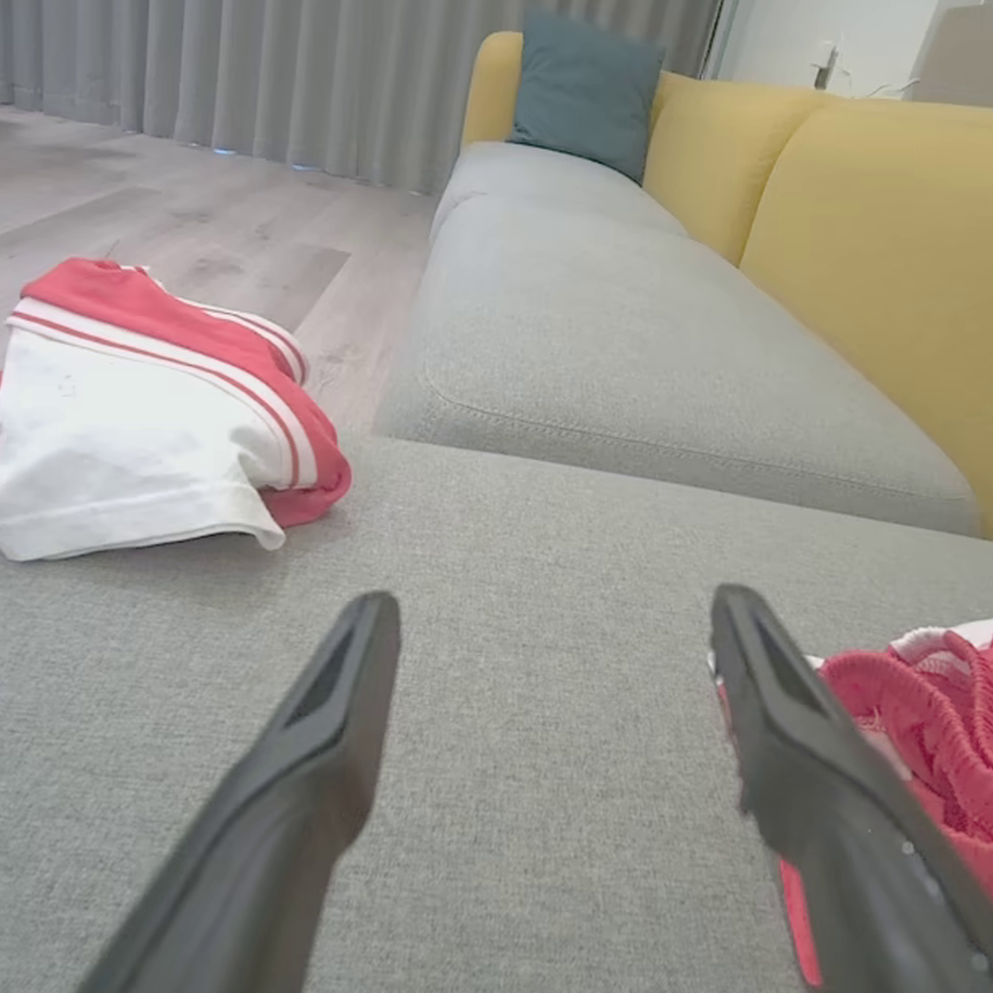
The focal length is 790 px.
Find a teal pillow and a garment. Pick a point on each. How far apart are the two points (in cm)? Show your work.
Teal pillow: at (590, 70), depth ≈ 251.1 cm
Garment: at (143, 434), depth ≈ 30.1 cm
Gap in the image plane ≈ 151.2 cm
Depth gap = 251.1 − 30.1 = 221.0 cm
Total distance = √(gap in the image plane² + depth gap²) = √(151.2² + 221.0²) = 267.8 cm
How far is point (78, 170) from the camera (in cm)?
246.9
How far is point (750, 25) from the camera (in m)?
2.80
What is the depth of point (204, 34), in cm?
316.9
